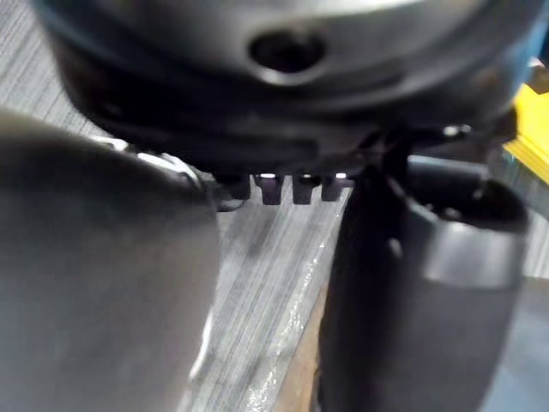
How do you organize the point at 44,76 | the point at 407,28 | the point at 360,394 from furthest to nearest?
1. the point at 44,76
2. the point at 360,394
3. the point at 407,28

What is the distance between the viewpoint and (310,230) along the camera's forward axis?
633 mm

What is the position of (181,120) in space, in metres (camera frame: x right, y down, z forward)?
(-0.022, -0.021, 0.052)

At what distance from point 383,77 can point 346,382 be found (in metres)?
0.066

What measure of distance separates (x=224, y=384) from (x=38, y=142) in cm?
70.9

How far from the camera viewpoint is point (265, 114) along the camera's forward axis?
5.0 centimetres

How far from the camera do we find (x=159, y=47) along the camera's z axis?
0.040 metres

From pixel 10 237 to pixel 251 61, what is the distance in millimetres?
63

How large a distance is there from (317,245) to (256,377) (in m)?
0.368

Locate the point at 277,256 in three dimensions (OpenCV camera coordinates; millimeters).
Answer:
(-21, 84, 621)

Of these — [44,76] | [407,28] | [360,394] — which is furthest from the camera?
[44,76]

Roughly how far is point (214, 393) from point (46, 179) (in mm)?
718

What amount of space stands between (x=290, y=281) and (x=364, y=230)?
1.970 feet

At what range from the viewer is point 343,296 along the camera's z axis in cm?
6.3

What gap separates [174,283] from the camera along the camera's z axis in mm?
66

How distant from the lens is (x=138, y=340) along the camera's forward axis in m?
0.057

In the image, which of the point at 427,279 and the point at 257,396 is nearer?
the point at 427,279

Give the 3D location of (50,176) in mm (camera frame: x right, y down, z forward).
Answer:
(-59, -12, 64)

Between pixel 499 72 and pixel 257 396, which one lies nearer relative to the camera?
pixel 499 72

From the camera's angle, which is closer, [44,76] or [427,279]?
[427,279]

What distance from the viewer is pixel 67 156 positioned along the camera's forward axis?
7.0 cm

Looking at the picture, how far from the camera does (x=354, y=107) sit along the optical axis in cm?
4.8

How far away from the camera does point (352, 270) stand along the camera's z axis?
0.059 m
